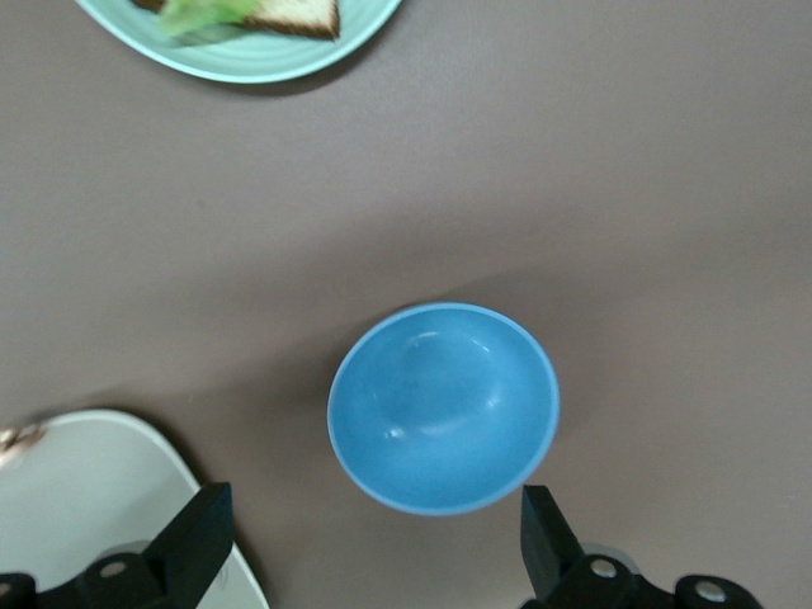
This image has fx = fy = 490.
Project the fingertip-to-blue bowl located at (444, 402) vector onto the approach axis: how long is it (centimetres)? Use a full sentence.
Along the gripper's pointing direction, the blue bowl located at (444, 402) lies ahead of the fingertips by 15.9 centimetres.

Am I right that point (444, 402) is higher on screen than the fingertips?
Yes.

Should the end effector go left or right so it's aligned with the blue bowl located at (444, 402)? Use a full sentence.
Measured against the claw, the blue bowl located at (444, 402) lies right.

